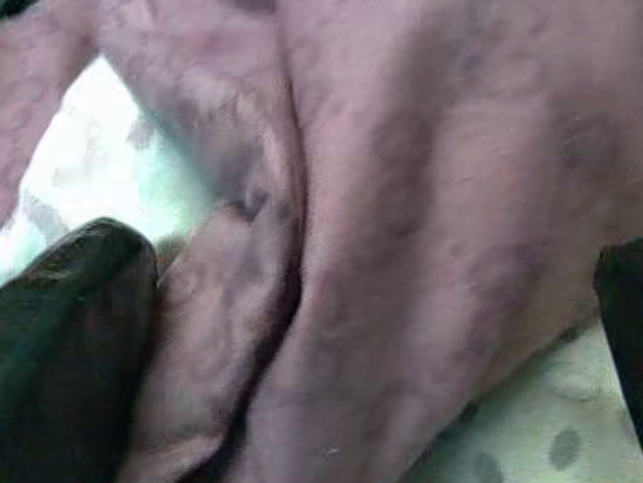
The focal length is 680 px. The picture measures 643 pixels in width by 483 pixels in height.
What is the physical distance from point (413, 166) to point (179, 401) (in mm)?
41

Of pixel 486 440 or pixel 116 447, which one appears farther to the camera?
pixel 486 440

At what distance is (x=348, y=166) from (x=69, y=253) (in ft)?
0.121

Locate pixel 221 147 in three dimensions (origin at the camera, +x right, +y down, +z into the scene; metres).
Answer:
(-0.014, -0.013, 0.092)

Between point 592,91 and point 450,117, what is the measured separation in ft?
0.069

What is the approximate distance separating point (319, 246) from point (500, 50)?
3.6cm

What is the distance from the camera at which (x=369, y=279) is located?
0.078 metres

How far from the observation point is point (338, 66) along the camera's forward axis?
0.087 m

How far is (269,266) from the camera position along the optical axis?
81 mm

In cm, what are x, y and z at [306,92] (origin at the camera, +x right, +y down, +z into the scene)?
(-0.2, -1.9, 8.8)

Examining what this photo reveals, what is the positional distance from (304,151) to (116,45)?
0.049 metres

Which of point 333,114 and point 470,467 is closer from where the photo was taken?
point 333,114

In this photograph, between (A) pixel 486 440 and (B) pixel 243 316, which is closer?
(B) pixel 243 316

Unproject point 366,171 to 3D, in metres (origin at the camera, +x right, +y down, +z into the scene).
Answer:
(0.005, -0.008, 0.078)

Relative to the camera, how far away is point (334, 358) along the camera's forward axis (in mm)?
77

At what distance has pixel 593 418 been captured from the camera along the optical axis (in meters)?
0.111

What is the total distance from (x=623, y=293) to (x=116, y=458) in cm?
6.9

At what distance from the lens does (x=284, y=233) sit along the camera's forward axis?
0.264 feet

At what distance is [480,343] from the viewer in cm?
8.5

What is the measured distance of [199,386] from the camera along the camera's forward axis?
8.3 cm

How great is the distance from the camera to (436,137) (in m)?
0.083
